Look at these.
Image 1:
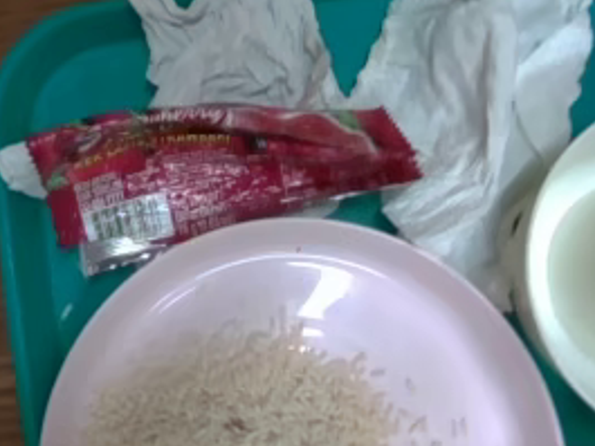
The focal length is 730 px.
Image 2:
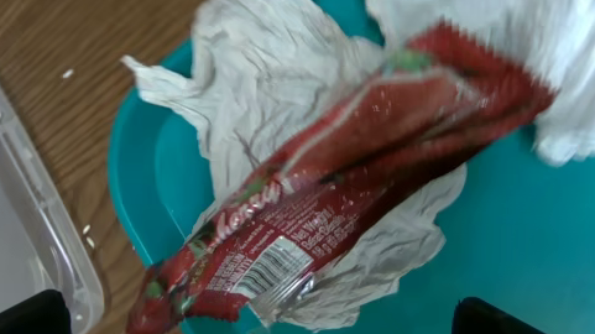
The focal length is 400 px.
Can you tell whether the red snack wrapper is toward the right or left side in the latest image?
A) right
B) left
A)

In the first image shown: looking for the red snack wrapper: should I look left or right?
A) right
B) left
B)

